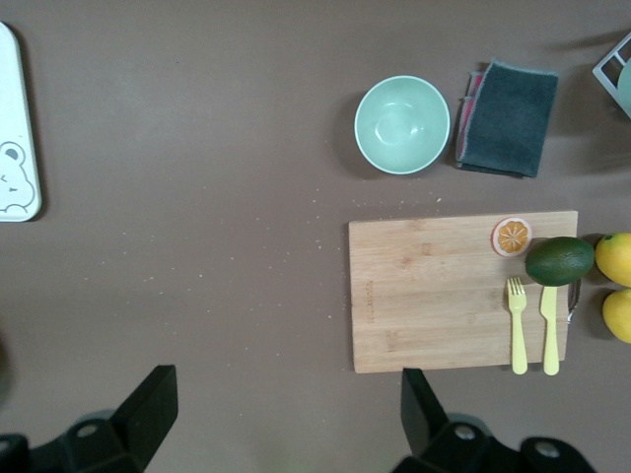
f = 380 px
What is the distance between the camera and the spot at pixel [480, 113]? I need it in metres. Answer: Approx. 0.506 m
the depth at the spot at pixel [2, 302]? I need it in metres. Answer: Approx. 0.577 m
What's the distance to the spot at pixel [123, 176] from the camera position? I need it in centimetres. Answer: Approx. 53.9 cm
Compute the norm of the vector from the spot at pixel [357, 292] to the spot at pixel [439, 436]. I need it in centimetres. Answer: Approx. 45.7 cm
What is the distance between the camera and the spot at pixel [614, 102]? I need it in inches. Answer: Approx. 20.5 in
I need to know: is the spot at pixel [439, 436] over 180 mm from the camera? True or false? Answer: False
